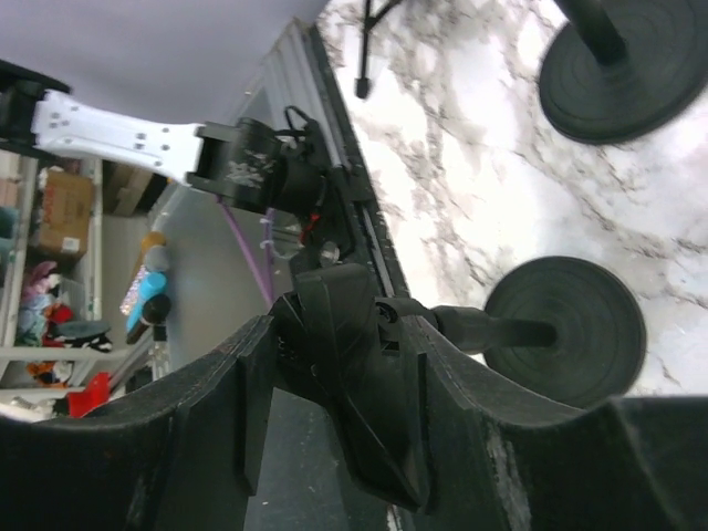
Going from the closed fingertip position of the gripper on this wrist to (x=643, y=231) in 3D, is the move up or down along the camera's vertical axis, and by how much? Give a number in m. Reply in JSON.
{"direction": "up", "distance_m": 0.043}

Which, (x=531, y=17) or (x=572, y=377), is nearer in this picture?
(x=572, y=377)

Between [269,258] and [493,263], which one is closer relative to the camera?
[493,263]

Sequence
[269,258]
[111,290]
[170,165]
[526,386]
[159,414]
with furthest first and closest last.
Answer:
[111,290]
[269,258]
[170,165]
[526,386]
[159,414]

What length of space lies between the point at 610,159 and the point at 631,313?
10.6cm

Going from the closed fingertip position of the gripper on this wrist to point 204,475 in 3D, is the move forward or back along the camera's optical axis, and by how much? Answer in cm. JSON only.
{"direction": "back", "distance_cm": 6.8}

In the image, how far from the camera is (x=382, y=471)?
0.446 feet

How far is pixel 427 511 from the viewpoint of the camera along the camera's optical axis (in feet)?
0.365

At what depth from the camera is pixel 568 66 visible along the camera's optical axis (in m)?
0.309

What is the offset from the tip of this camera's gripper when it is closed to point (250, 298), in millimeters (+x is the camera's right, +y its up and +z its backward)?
(-142, -23, -458)

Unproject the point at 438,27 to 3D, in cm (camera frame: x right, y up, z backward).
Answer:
(8.1, 23.8, -42.7)

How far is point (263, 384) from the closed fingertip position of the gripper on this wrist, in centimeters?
3.3

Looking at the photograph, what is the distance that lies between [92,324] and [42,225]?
58.3 centimetres

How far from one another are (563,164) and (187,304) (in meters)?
0.645

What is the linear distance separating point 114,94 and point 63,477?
759mm

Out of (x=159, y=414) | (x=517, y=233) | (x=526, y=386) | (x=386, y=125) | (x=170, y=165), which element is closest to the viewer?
(x=159, y=414)

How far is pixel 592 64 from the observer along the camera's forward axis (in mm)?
295

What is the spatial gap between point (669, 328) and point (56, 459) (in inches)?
12.05

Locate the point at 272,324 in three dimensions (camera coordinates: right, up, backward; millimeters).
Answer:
(-28, -19, -143)

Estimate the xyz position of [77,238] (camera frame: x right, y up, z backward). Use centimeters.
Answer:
(-135.3, 14.3, -208.6)

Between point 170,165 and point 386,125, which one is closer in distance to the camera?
point 170,165

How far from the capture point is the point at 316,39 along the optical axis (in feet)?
1.933

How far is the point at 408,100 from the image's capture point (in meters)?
0.442

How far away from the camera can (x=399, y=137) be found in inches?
17.46

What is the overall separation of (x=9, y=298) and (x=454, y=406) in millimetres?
2195

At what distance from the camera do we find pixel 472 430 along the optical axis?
67 millimetres

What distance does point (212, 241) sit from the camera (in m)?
0.721
